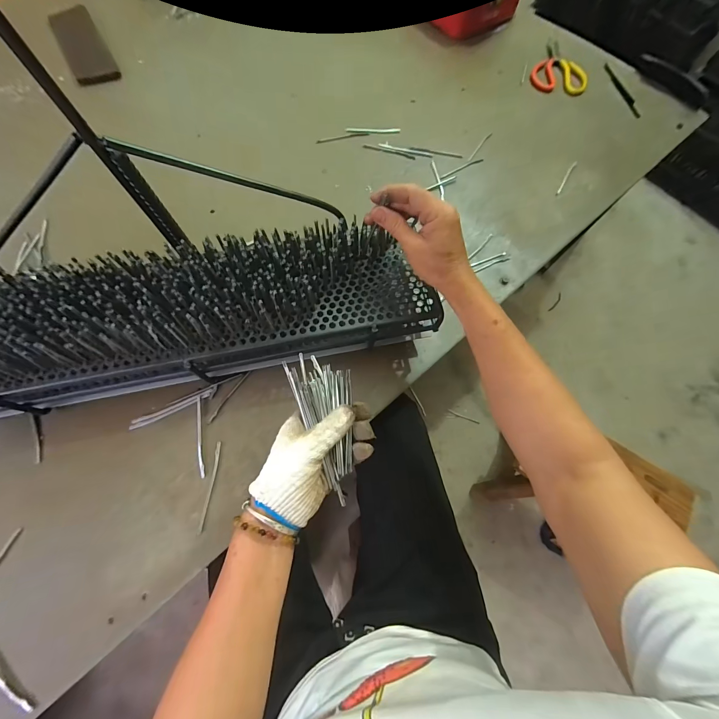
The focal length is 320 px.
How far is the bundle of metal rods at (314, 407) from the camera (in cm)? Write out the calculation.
Opposite edges: (295, 367), (344, 507)
Real span across the line of sight: about 15.6 cm
Apparent span = sqrt((344 - 295)^2 + (507 - 367)^2) = 148 px
Distance = focal length * real span / apparent span = 320 * 15.6 / 148 = 33.7 cm
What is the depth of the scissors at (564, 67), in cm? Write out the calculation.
Opposite edges: (537, 63), (583, 93)
Real span across the line of sight: about 12.4 cm
Apparent span = sqrt((583 - 537)^2 + (93 - 63)^2) = 55 px
Distance = focal length * real span / apparent span = 320 * 12.4 / 55 = 72.1 cm
